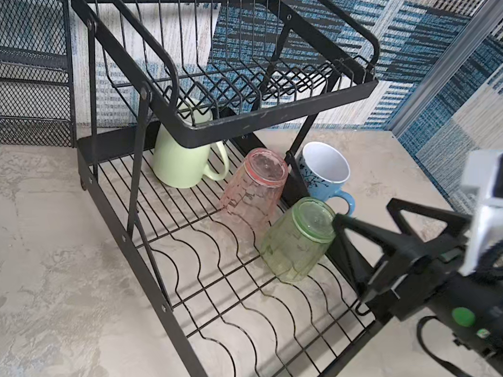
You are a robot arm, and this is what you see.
Out of the pink tumbler @ x=252, y=192 and the dish rack @ x=202, y=47, which is closer in?
The pink tumbler.
Would you mind estimating how wide the pink tumbler @ x=252, y=192 is?
7.0 cm.
What is the maximum extent of the pink tumbler @ x=252, y=192?
10.5 cm.
The green tumbler @ x=297, y=241, length end to end?
11.5 cm.
Who is nearer to the camera, the green tumbler @ x=297, y=241 or the light blue mug @ x=322, y=162?
The green tumbler.
